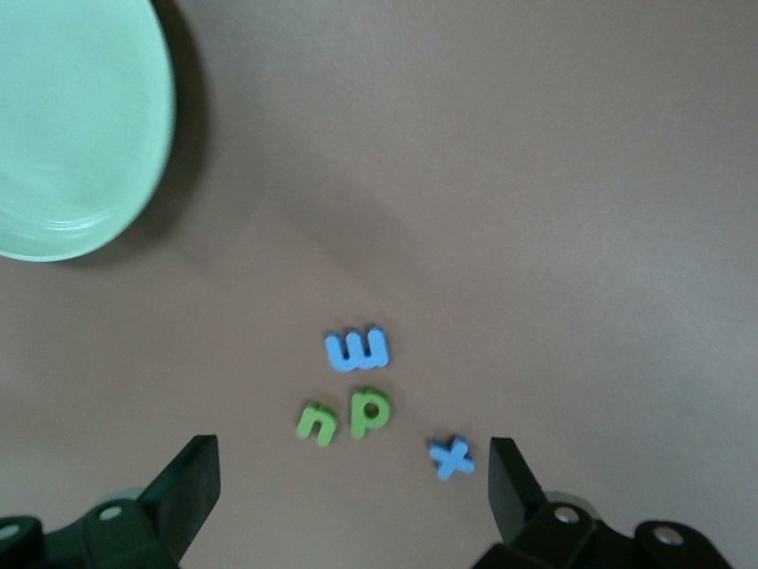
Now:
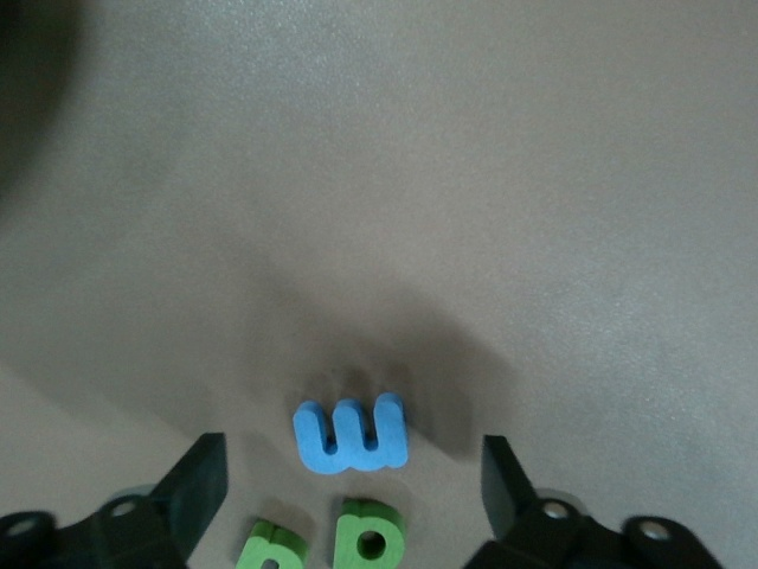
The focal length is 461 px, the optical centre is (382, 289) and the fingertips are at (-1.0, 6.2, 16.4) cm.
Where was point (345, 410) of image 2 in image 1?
[353, 337]
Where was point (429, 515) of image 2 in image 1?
[403, 394]
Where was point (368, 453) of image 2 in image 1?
[366, 359]
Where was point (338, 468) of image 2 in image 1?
[350, 368]
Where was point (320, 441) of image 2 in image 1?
[340, 354]
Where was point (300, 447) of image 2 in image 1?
[329, 357]
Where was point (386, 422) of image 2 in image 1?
[375, 342]
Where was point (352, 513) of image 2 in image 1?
[359, 393]
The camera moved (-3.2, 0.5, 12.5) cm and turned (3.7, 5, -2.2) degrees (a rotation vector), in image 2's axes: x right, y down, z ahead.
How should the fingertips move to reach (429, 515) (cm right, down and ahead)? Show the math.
In image 1: (403, 394)
Lens distortion: small
Without the rotation = (403, 394) rotated by (-3.7, -5, 2.2) degrees = (358, 426)
Parallax in y = 426 - 515 = -89 px
Pixels from centre = 426 - 289 = 137 px
Depth = (focal length × move down - pixels from centre × move ahead) / parallax = (461 × 0.5 - 137 × 12.5) / (-89) = (230.5 - 1712.5) / (-89) = -1482 / (-89) = 16.7 cm
Right of the camera = (x - centre x) × depth / focal length = (429 - 382) × 16.7 / 461 = 1.7 cm
Down from the camera = (y - centre y) × depth / focal length = (515 - 289) × 16.7 / 461 = 8.2 cm
Offset = (right, down, depth) - fingertips = (1.7, 8.2, 16.7) - (-1.0, 6.2, 16.4) = (2.7, 2.0, 0.3) cm
Between the fingers? no
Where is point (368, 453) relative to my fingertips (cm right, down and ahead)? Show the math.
In image 1: (366, 359)
Lens distortion: small
Without the rotation = (366, 359) rotated by (-3.7, -5, 2.2) degrees = (322, 389)
Parallax in y = 389 - 453 = -64 px
Pixels from centre = 389 - 289 = 100 px
Depth = (focal length × move down - pixels from centre × move ahead) / parallax = (461 × 0.5 - 100 × 12.5) / (-64) = (230.5 - 1250) / (-64) = -1019.5 / (-64) = 15.9 cm
Right of the camera = (x - centre x) × depth / focal length = (368 - 382) × 15.9 / 461 = -0.5 cm
Down from the camera = (y - centre y) × depth / focal length = (453 - 289) × 15.9 / 461 = 5.7 cm
Offset = (right, down, depth) - fingertips = (-0.5, 5.7, 15.9) - (-1.0, 6.2, 16.4) = (0.5, -0.5, -0.5) cm
Between the fingers? yes
